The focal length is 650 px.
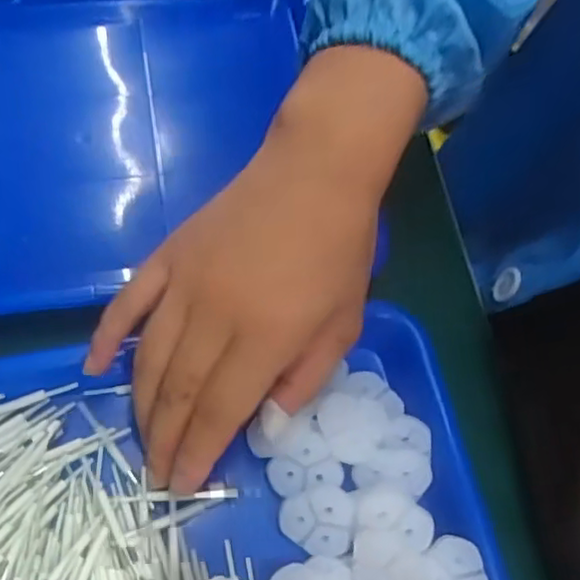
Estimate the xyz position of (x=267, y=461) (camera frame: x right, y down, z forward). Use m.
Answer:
(-0.013, 0.093, 0.337)

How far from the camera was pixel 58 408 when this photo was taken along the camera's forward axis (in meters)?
0.326

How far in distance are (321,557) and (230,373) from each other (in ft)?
0.356

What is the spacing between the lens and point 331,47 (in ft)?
1.104

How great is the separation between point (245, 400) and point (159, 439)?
0.050 m

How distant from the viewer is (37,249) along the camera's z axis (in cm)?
37.0

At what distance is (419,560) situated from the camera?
1.019 ft

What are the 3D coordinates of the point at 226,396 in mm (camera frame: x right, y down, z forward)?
(-30, 49, 283)

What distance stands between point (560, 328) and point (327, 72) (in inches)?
6.29

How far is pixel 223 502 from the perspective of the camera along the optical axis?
0.323 meters

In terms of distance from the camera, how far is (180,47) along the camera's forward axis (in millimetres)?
461

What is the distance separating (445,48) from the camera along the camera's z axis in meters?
0.329

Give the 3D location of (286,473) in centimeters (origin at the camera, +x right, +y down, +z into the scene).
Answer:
(-0.3, 9.7, 33.2)

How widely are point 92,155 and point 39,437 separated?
0.189 meters

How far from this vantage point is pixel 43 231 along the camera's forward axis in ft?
1.249

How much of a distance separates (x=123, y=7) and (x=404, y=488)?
35.8cm

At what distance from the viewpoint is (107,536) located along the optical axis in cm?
28.5
